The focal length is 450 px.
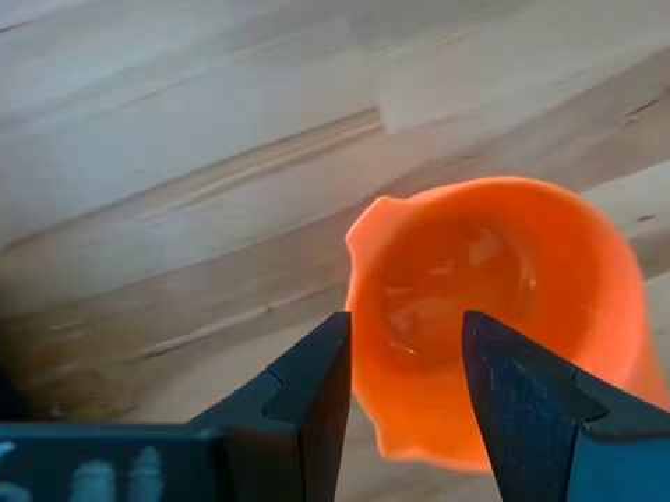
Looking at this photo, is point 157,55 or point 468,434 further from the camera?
point 157,55

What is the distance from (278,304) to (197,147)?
64 mm

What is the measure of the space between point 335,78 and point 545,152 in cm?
8.2

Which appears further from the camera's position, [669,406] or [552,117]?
[669,406]

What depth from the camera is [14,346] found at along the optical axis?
177 mm

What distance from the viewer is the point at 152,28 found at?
0.16m

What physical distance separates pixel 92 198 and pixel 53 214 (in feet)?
0.05

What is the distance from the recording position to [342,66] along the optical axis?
159 mm

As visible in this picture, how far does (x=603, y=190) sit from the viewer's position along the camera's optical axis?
167mm

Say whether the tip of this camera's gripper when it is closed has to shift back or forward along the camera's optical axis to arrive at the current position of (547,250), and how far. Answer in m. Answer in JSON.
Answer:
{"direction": "forward", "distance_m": 0.035}

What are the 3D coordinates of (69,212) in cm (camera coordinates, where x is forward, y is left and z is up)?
(16.8, 9.4, 1.4)

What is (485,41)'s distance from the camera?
0.16 m

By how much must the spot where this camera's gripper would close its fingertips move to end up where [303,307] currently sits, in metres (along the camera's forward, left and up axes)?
(0.067, 0.031, -0.002)

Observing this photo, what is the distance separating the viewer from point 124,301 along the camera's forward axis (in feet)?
0.57

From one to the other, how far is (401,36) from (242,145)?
68mm

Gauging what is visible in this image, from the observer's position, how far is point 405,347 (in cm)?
16.7

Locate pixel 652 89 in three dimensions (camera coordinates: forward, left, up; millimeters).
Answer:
(160, -120, 61)

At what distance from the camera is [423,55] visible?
15.8 cm

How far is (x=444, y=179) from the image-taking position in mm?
166

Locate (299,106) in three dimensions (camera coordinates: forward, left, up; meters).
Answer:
(0.162, 0.012, 0.051)

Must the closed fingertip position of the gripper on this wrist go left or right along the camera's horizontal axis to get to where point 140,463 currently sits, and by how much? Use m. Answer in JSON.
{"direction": "left", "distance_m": 0.035}

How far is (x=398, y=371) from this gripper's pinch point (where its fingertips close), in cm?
5.7

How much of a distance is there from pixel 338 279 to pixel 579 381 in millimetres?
112

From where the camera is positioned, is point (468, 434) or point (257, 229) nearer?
point (468, 434)

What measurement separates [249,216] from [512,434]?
0.393 feet

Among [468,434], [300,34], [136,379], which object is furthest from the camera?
[136,379]

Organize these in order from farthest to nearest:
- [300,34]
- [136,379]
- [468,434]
[136,379]
[300,34]
[468,434]
